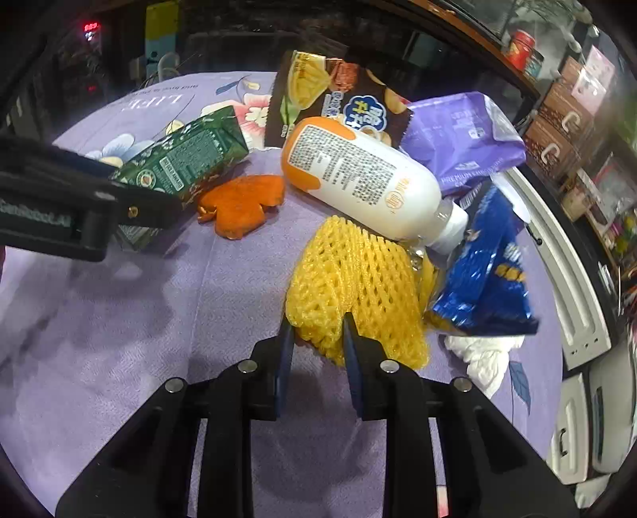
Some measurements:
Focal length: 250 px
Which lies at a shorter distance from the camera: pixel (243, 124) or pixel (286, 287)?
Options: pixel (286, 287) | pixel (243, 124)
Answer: pixel (286, 287)
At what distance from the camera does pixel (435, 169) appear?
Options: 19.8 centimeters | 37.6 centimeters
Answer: 19.8 centimeters
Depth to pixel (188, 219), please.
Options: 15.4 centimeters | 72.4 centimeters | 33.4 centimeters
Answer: 15.4 centimeters
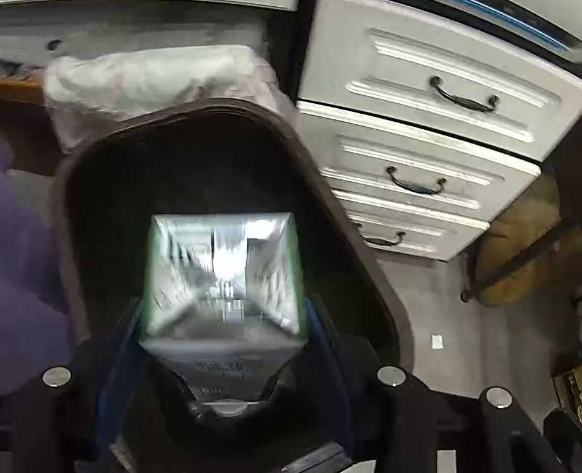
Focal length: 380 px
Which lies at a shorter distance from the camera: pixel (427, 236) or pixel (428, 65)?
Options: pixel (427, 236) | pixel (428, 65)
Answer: pixel (428, 65)
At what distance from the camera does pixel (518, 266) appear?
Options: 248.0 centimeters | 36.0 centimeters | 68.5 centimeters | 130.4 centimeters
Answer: 68.5 centimeters
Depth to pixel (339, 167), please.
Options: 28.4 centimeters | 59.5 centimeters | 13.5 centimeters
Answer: 59.5 centimeters
